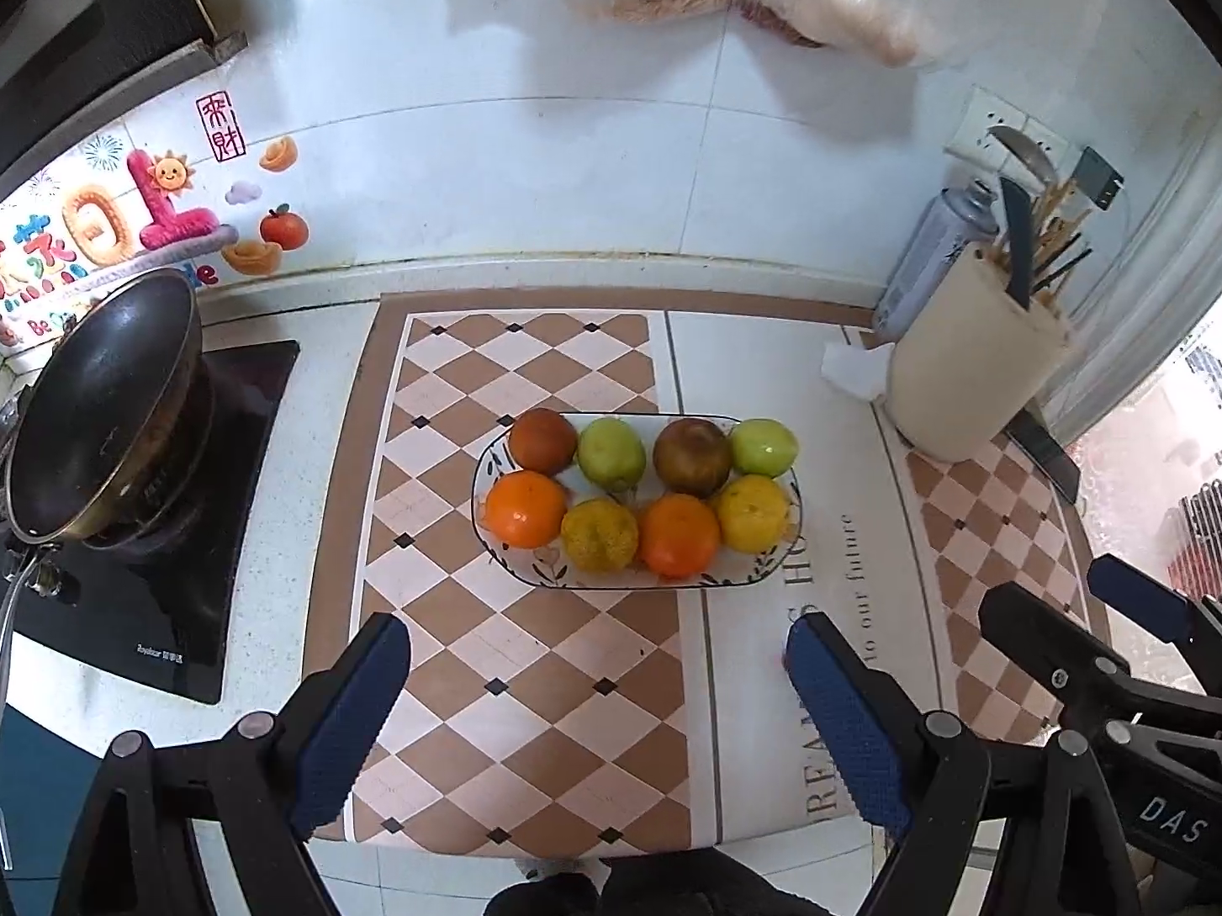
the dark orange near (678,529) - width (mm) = 62
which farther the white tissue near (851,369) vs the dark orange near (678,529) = white tissue
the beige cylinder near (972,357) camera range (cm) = 37.9
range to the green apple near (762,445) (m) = 0.401
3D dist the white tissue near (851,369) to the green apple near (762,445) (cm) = 21.7
